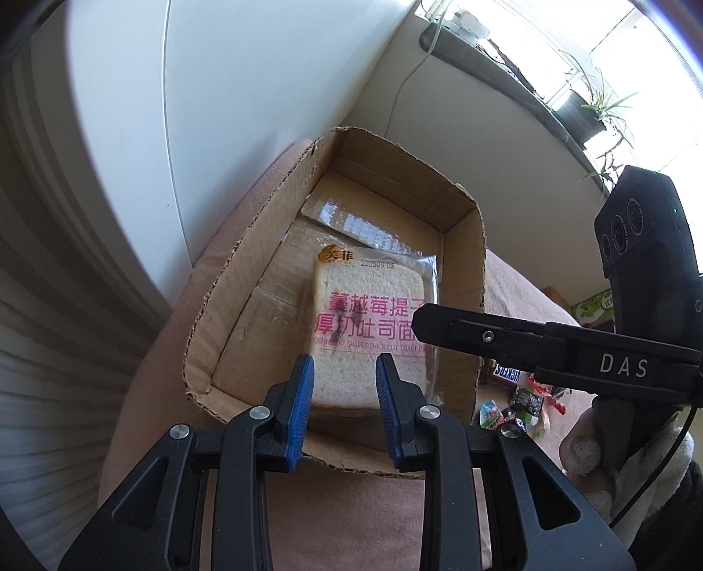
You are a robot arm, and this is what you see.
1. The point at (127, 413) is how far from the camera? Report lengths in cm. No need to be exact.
13
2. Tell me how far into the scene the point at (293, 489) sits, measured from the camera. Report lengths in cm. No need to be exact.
15
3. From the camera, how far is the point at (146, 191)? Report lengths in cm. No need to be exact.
8
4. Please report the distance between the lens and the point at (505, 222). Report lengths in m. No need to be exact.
0.71
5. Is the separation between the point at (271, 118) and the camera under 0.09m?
no
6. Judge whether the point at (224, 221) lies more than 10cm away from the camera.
yes
